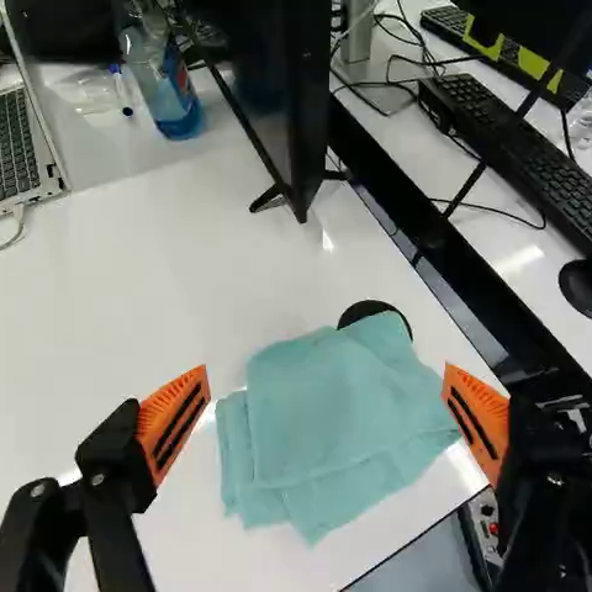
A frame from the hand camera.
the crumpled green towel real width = 0.234 metres
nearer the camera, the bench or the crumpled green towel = the crumpled green towel
